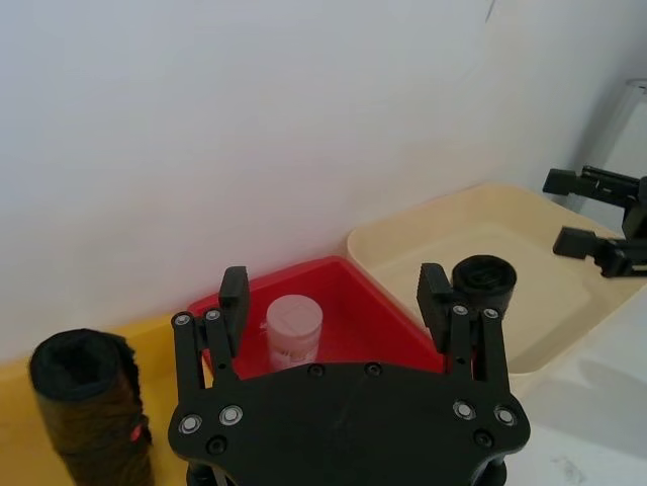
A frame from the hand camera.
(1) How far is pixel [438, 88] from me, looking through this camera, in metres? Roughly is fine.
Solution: Its depth is about 0.46 metres.
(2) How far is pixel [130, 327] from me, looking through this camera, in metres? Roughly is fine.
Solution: Its depth is about 0.35 metres.
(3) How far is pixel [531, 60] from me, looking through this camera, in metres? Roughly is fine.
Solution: Its depth is about 0.54 metres.
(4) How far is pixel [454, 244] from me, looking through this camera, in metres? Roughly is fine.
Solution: Its depth is about 0.65 metres.
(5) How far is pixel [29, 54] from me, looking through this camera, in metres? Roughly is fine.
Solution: Its depth is about 0.22 metres.
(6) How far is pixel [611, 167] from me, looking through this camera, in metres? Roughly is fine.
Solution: Its depth is about 0.84 metres.
